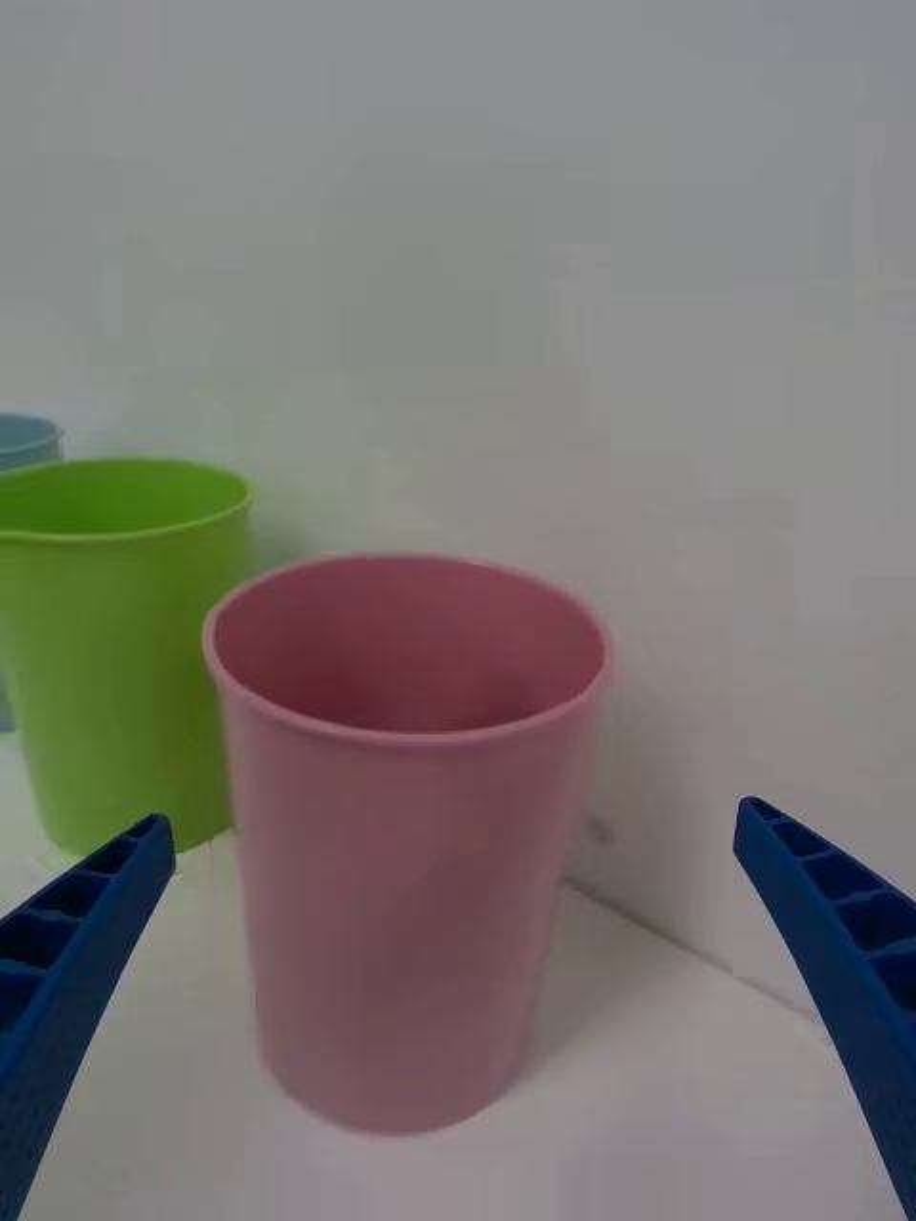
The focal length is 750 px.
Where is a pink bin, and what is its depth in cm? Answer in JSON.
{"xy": [409, 786], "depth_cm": 24.3}
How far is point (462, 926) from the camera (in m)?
0.282
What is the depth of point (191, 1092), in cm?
34.1
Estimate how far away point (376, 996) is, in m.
0.295
